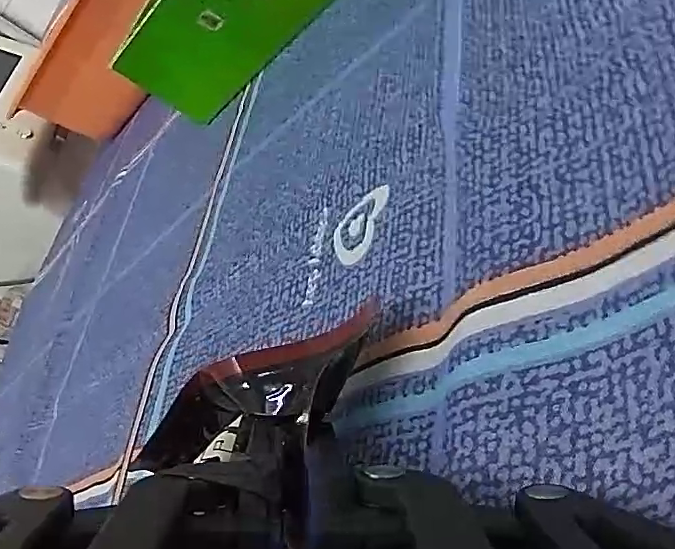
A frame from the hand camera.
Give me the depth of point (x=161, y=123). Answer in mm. 593 millimetres
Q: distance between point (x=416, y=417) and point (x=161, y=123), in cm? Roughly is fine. 49 centimetres
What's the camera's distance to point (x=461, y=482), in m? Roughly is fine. 0.14 metres
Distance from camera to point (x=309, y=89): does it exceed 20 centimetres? yes
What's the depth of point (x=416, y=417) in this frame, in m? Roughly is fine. 0.16 metres
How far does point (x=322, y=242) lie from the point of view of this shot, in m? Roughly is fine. 0.24 metres
